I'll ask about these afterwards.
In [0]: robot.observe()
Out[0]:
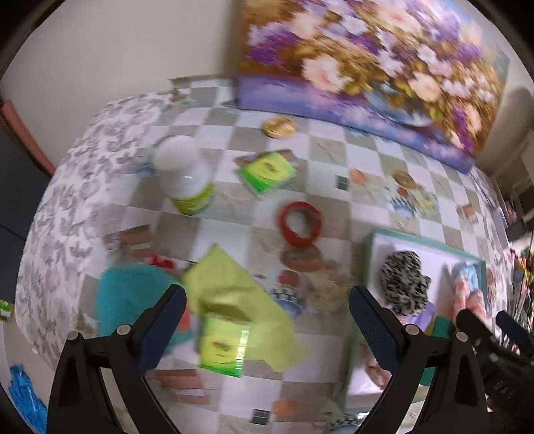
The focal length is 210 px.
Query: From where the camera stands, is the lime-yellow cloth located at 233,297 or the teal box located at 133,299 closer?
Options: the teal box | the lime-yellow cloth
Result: the teal box
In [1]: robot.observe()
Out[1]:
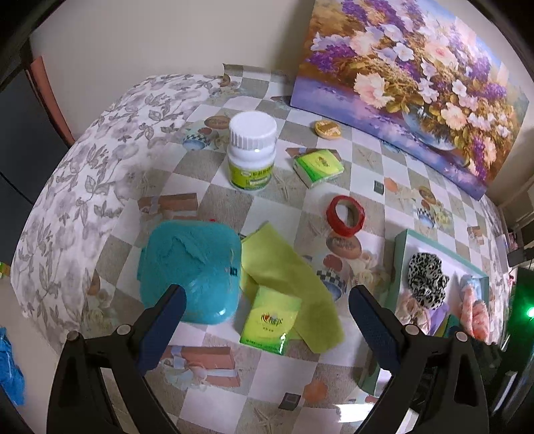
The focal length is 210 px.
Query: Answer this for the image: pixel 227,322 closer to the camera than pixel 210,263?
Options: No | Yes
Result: No
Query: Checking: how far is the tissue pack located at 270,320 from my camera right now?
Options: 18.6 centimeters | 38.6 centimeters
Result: 18.6 centimeters
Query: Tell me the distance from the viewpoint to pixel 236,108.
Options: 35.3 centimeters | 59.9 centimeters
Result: 35.3 centimeters
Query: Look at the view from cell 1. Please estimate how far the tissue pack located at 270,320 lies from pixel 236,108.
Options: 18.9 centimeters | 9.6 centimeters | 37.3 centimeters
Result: 37.3 centimeters
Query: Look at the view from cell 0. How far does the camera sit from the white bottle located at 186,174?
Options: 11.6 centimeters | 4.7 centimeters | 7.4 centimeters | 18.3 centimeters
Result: 18.3 centimeters
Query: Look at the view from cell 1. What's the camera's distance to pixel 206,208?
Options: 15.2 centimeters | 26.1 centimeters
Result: 26.1 centimeters
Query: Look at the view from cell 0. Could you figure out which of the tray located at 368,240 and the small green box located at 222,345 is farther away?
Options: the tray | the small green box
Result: the tray
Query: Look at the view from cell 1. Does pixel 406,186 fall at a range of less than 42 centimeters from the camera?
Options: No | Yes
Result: Yes
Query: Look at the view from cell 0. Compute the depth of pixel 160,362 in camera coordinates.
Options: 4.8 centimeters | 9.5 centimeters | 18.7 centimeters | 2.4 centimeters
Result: 18.7 centimeters
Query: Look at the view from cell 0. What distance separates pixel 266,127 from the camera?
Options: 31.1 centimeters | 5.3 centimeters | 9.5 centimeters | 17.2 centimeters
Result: 31.1 centimeters
